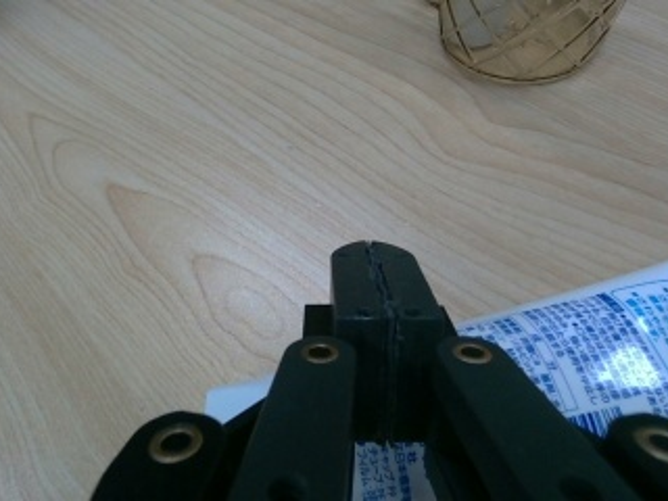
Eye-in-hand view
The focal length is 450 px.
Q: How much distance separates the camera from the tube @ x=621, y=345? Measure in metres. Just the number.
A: 0.107
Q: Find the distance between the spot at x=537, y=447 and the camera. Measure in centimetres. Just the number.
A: 5.3
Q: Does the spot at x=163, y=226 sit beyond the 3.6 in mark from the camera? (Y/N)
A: Y
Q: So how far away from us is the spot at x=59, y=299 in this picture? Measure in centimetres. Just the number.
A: 15.9
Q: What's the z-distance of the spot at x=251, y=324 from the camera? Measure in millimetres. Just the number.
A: 147
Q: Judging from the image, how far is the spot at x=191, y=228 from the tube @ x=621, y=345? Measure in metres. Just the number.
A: 0.140
